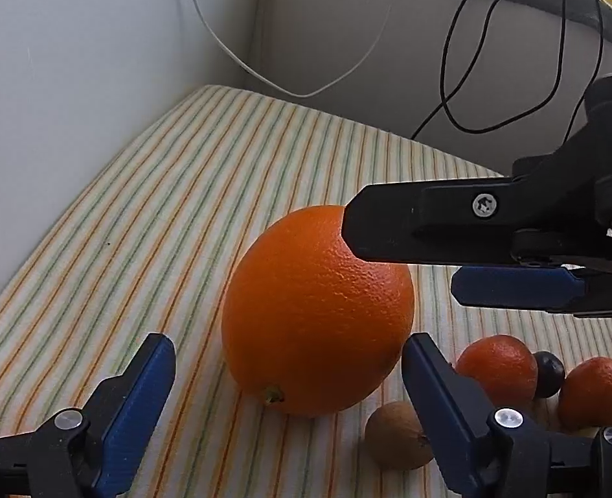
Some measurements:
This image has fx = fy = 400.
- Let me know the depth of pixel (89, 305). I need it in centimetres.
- In camera coordinates, pixel (89, 305) has a depth of 14.4 cm.
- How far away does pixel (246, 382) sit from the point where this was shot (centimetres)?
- The z-distance from the camera to pixel (246, 382) is 11.8 cm.
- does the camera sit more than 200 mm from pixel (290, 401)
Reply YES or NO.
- NO
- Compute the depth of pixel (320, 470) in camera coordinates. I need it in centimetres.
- The z-distance from the camera to pixel (320, 470) is 12.1 cm.
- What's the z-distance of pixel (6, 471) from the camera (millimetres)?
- Pixel (6, 471) has a depth from the camera of 55 mm.
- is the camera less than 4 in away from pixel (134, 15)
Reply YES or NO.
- NO
